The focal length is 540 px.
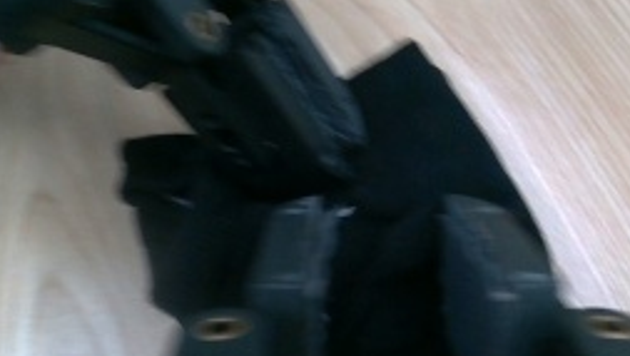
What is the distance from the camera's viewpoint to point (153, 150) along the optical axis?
0.124m

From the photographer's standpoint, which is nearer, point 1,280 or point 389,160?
point 389,160

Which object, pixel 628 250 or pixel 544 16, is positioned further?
pixel 544 16

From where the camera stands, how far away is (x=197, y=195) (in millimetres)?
104

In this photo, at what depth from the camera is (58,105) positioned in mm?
175

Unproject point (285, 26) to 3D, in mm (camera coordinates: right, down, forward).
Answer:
(-6, -30, 110)

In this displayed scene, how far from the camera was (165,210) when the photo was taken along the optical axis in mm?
115

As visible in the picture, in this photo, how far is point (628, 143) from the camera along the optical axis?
144 mm

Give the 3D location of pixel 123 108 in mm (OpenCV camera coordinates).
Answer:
(-59, -21, 171)

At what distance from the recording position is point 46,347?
5.45 inches

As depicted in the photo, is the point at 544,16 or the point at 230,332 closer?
the point at 230,332

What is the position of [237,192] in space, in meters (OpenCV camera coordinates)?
(-0.014, 0.003, 0.102)

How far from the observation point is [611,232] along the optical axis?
5.24 inches

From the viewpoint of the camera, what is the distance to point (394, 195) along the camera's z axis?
10.3 cm

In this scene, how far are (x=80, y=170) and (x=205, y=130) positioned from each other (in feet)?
0.280

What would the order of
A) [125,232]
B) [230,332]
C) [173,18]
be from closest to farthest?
[230,332] → [173,18] → [125,232]

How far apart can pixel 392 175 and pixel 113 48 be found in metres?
0.055

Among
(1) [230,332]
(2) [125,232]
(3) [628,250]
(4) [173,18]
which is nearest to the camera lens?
(1) [230,332]

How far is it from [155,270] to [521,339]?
0.074 metres

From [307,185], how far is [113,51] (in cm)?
4.0

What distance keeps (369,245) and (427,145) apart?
0.027 m

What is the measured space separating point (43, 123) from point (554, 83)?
6.07 inches

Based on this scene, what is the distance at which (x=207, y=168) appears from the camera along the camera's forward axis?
4.15 inches
